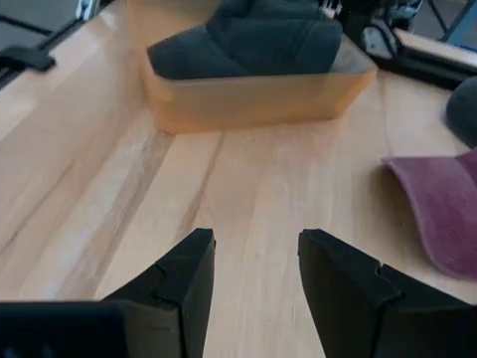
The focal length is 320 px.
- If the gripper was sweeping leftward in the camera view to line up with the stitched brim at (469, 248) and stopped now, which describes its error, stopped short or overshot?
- Overshot
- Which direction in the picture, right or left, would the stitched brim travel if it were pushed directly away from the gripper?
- Right
